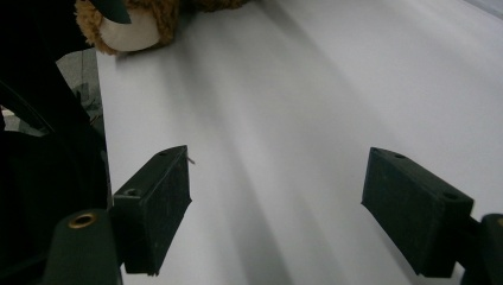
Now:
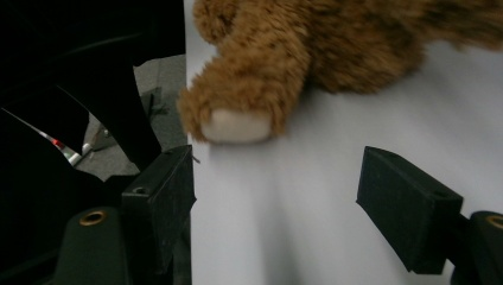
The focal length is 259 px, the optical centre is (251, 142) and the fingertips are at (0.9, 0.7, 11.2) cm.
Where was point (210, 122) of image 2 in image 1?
[106, 26]
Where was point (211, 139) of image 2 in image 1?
[114, 48]
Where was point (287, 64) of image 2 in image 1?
out of view
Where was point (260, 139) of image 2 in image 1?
[153, 45]
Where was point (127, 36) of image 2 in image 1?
out of view
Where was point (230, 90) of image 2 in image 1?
out of view
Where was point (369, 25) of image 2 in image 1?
out of view
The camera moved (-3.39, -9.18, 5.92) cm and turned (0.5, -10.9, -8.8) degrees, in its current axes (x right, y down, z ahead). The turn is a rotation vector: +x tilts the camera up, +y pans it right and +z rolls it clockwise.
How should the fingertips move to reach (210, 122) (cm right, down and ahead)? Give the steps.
In image 1: (106, 26)
Lens distortion: small
Without the rotation = (106, 26) rotated by (-0.5, 10.9, 8.8) degrees = (182, 22)
Parallax in y = 22 - 122 = -100 px
Pixels from centre = 22 - 142 = -120 px
Depth = (focal length * move down - pixels from centre * move ahead) / parallax = (259 * (-9.18) - (-120) * 5.92) / (-100) = (-2377.62 - (-710.4)) / (-100) = -1667.22 / (-100) = 16.7 cm
Right of the camera = (x - centre x) * depth / focal length = (210 - 251) * 16.7 / 259 = -2.6 cm
Down from the camera = (y - centre y) * depth / focal length = (122 - 142) * 16.7 / 259 = -1.3 cm
From the fingertips = (right, down, depth) - fingertips = (-2.6, -1.3, 16.7) - (0.9, 0.7, 11.2) = (-3.5, -2.0, 5.5) cm
Between the fingers? no
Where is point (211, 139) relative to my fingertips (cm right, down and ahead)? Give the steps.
In image 1: (114, 48)
Lens distortion: small
Without the rotation = (114, 48) rotated by (-0.5, 10.9, 8.8) degrees = (186, 42)
Parallax in y = 42 - 139 = -97 px
Pixels from centre = 42 - 142 = -100 px
Depth = (focal length * move down - pixels from centre * move ahead) / parallax = (259 * (-9.18) - (-100) * 5.92) / (-97) = (-2377.62 - (-592)) / (-97) = -1785.62 / (-97) = 18.4 cm
Right of the camera = (x - centre x) * depth / focal length = (211 - 251) * 18.4 / 259 = -2.8 cm
Down from the camera = (y - centre y) * depth / focal length = (139 - 142) * 18.4 / 259 = -0.2 cm
From the fingertips = (right, down, depth) - fingertips = (-2.8, -0.2, 18.4) - (0.9, 0.7, 11.2) = (-3.7, -0.9, 7.2) cm
Between the fingers? no
